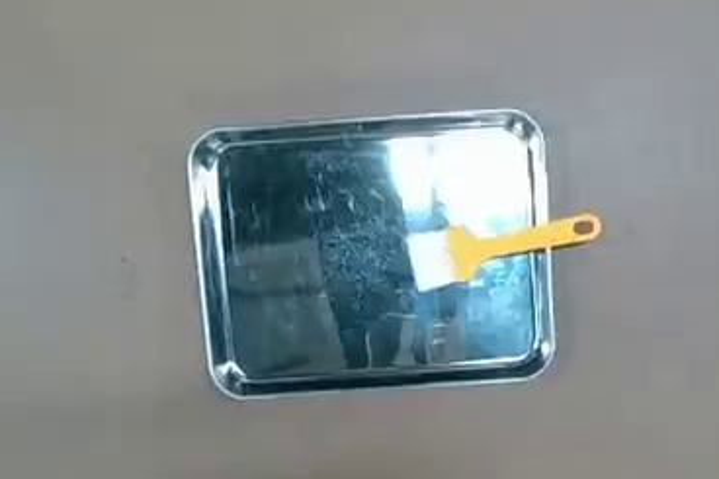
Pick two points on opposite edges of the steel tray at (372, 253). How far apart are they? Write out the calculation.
Real span ≈ 20.4 cm
Edges: (363, 120), (381, 385)
Apparent span = sqrt((381 - 363)^2 + (385 - 120)^2) = 266 px
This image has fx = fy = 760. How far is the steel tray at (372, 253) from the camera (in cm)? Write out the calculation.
Distance = focal length * real span / apparent span = 760 * 20.4 / 266 = 58.3 cm
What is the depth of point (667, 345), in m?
0.600
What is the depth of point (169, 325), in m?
0.590
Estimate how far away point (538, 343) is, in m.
0.591
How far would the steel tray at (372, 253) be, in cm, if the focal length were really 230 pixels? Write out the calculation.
Distance = focal length * real span / apparent span = 230 * 20.4 / 266 = 17.6 cm
